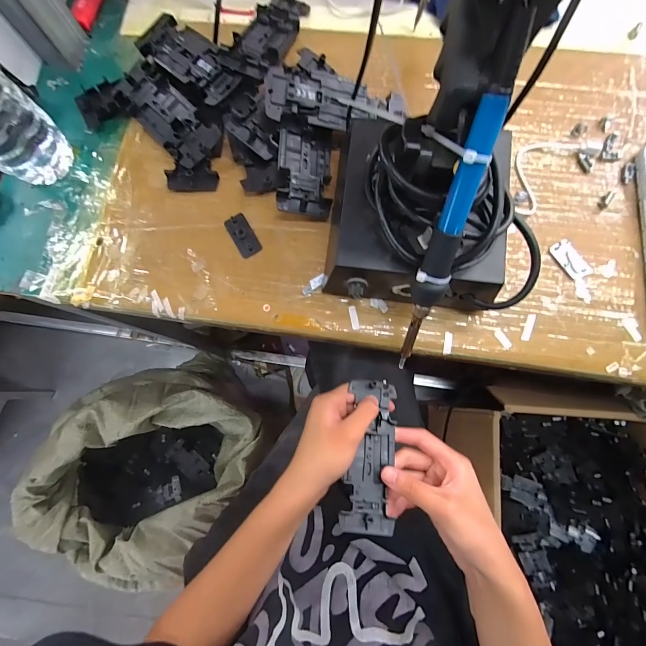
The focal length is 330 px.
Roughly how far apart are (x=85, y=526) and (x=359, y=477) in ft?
1.777

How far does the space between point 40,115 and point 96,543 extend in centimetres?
60.6

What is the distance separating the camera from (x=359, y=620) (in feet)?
1.054

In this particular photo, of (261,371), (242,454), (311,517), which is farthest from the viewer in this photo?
(261,371)

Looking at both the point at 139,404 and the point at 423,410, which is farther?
the point at 423,410

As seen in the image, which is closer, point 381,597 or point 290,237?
point 290,237

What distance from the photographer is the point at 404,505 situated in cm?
29.6

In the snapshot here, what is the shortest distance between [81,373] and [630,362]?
136.0cm

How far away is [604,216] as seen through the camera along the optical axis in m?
0.287

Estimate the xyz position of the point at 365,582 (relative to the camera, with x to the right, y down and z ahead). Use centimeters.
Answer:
(4.6, 27.8, 34.9)

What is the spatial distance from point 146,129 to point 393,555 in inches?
20.72

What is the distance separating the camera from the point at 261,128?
0.300 m

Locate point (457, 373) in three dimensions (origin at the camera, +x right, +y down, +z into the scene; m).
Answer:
(0.346, 0.129, 0.838)

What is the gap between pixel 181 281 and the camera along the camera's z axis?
11.48 inches

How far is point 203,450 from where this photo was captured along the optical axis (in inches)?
28.37

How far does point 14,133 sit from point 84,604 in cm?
134.9

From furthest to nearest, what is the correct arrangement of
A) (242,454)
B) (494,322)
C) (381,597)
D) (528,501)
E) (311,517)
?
(528,501) > (242,454) > (311,517) > (381,597) > (494,322)

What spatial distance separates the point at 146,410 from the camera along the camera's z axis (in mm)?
542

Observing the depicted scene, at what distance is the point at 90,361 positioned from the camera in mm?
1102

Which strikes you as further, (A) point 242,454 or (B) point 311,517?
(A) point 242,454

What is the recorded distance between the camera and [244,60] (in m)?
0.303

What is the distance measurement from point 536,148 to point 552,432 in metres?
0.678

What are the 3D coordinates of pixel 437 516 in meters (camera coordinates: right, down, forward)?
(0.091, 0.155, 0.261)
